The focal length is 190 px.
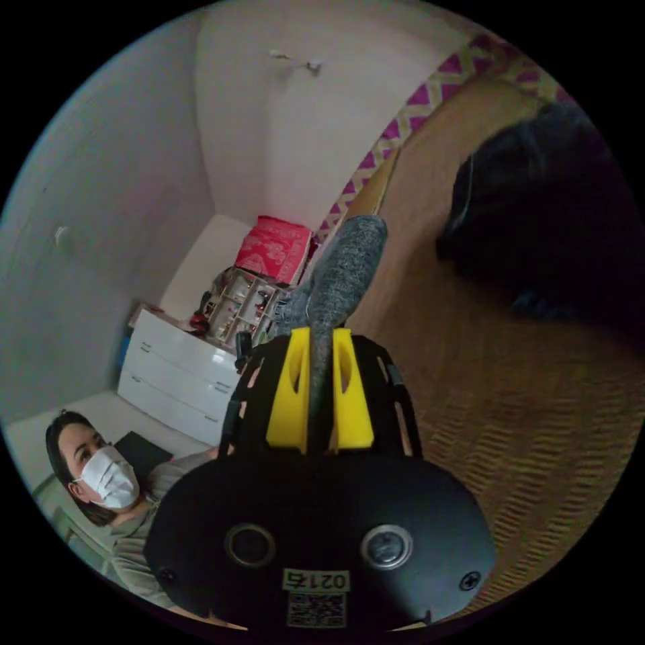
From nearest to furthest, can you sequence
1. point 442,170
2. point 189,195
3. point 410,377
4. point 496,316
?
1. point 496,316
2. point 410,377
3. point 442,170
4. point 189,195

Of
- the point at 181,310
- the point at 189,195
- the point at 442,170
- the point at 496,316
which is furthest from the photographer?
the point at 181,310

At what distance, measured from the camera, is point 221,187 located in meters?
2.247

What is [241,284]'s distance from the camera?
294.3 cm

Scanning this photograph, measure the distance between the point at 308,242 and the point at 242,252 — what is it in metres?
1.033

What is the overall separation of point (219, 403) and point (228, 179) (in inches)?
123.87

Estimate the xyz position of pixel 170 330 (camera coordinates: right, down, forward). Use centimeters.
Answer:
(-204.7, 6.4, 205.2)

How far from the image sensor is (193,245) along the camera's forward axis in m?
2.765

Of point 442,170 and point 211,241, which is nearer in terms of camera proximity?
point 442,170

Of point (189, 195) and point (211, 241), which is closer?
point (189, 195)

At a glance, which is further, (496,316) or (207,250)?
(207,250)

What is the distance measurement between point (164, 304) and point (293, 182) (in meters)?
2.739

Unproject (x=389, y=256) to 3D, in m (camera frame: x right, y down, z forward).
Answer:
(0.192, -0.206, 0.525)

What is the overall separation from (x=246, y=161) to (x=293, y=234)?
4.156 ft

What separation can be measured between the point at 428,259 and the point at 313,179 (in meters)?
2.097

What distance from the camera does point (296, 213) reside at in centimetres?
242.7

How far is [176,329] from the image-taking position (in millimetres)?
2086

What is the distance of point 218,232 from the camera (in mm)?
2920

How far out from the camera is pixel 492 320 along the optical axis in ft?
0.579

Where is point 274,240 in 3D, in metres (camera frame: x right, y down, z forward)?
(-0.761, -1.298, 2.664)

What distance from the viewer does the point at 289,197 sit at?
7.066 ft

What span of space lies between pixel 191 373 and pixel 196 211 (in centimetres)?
256.0

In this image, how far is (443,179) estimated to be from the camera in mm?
372
